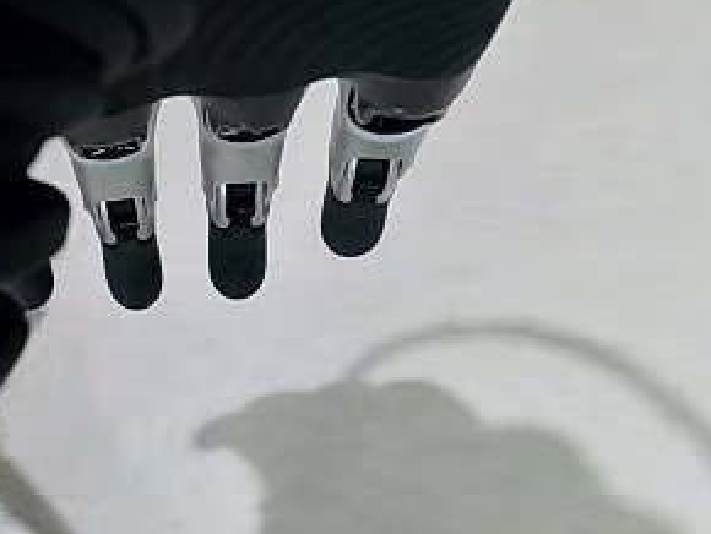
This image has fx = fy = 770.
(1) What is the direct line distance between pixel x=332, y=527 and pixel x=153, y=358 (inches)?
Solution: 3.5 in.
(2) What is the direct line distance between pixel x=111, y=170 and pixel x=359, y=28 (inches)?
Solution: 3.0 in.
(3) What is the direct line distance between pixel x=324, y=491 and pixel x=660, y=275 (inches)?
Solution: 4.8 in.
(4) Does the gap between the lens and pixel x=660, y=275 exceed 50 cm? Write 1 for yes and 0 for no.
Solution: 0
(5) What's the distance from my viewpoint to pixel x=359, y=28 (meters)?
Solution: 0.081 m.
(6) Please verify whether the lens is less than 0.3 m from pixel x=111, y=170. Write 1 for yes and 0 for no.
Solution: 1
